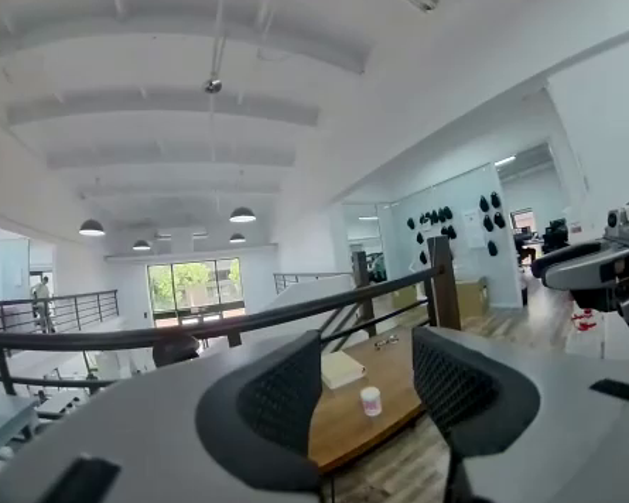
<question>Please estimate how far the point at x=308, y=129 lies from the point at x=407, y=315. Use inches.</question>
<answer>My estimate is 154.9 inches.</answer>
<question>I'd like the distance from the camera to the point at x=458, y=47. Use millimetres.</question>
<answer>Somewhere near 988 millimetres.</answer>
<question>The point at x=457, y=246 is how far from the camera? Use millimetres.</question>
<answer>The depth is 3223 millimetres.</answer>
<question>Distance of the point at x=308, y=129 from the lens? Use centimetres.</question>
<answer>I'd estimate 369.3 centimetres.</answer>
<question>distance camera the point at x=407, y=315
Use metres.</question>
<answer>I'd estimate 3.551 metres.</answer>
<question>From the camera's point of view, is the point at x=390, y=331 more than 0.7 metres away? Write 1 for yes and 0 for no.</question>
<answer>1</answer>
